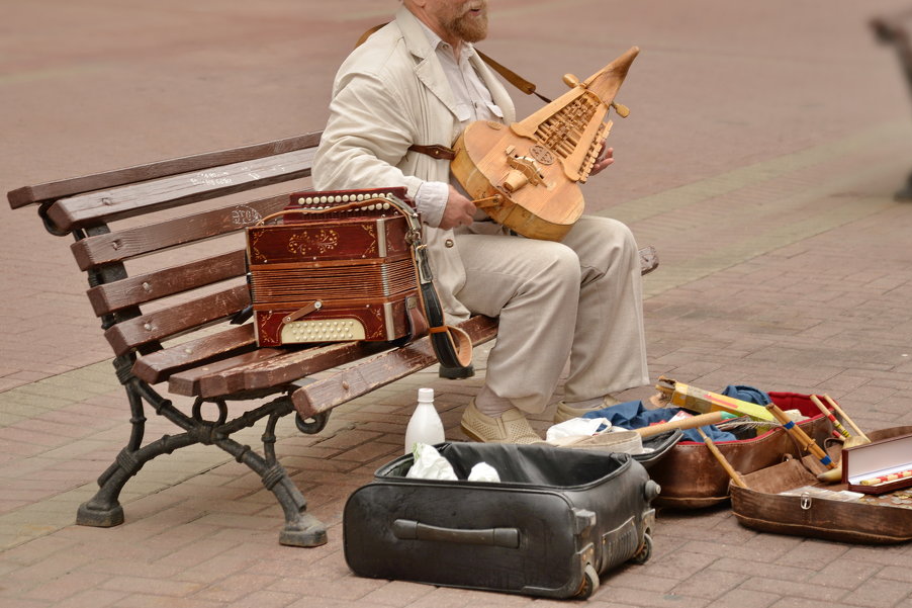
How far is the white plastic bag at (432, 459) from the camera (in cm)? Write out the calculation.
Opposite edges: (406, 476), (457, 476)
Actual size ≈ 12.1 cm
Size in pixels = 457 - 406 = 51 px
Focal length ≈ 3480 px
Depth = focal length · actual size / size in pixels = 3480 · 12.1 / 51 = 825.6 cm
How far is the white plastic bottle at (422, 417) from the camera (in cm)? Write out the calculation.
Opposite edges: (424, 387), (424, 444)
Actual size ≈ 14.5 cm
Size in pixels = 444 - 387 = 57 px
Depth = focal length · actual size / size in pixels = 3480 · 14.5 / 57 = 885.3 cm
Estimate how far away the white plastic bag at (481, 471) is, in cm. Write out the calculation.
Opposite edges: (467, 478), (500, 480)
Actual size ≈ 7.9 cm
Size in pixels = √((500 - 467)² + (480 - 478)²) = 33 px
Depth = focal length · actual size / size in pixels = 3480 · 7.9 / 33 = 833.1 cm
